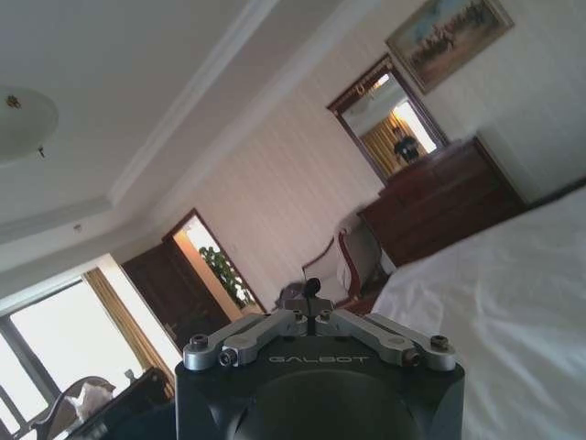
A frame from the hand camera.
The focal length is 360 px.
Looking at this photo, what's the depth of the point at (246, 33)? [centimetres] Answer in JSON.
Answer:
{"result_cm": 271.2}
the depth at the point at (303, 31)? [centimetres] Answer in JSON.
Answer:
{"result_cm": 321.8}
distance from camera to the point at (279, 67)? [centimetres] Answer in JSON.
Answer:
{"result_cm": 357.6}
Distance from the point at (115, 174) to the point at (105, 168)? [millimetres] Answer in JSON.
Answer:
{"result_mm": 269}
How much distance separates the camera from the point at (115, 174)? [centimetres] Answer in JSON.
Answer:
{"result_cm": 368.8}
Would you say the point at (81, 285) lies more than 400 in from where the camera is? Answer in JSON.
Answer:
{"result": false}
